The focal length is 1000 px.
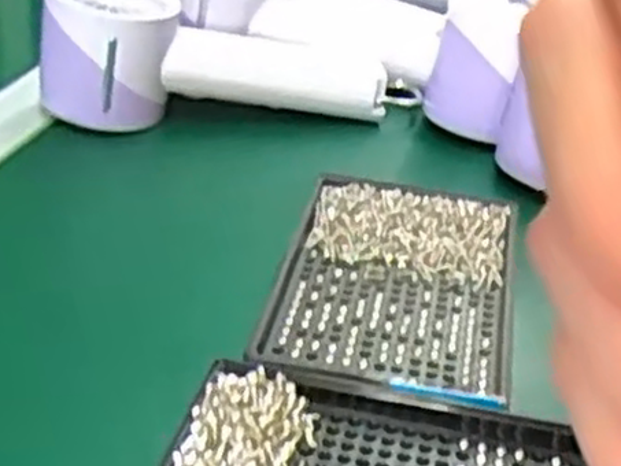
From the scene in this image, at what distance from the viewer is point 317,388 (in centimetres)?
31.8

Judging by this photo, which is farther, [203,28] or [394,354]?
[203,28]

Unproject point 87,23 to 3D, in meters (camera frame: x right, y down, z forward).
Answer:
(-0.101, -0.095, 0.474)

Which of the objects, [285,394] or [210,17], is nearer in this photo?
[285,394]

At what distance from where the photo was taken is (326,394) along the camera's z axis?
31.9cm

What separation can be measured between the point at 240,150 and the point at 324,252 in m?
0.135

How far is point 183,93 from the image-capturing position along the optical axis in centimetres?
50.9

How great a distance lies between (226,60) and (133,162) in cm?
7.0

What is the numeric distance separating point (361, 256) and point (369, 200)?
1.26 inches

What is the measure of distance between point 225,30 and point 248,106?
42 millimetres

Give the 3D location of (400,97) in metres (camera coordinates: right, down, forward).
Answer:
(0.049, -0.072, 0.541)

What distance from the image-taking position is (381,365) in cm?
34.3

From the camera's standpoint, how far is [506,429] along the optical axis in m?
0.314

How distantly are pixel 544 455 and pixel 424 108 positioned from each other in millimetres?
279

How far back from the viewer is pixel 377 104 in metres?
0.530

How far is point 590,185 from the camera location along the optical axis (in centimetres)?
12.4

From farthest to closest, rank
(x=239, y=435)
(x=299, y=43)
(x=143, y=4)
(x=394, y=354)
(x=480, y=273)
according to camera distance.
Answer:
1. (x=299, y=43)
2. (x=143, y=4)
3. (x=480, y=273)
4. (x=394, y=354)
5. (x=239, y=435)

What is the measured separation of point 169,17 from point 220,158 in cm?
7.1

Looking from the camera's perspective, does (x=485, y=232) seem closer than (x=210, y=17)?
Yes

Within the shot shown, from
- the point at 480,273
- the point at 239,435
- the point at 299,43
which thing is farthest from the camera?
the point at 299,43

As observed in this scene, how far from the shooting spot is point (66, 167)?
47.4 centimetres

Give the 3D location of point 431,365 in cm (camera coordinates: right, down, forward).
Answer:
(4.2, 4.6, 34.2)

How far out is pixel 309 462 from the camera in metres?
0.297
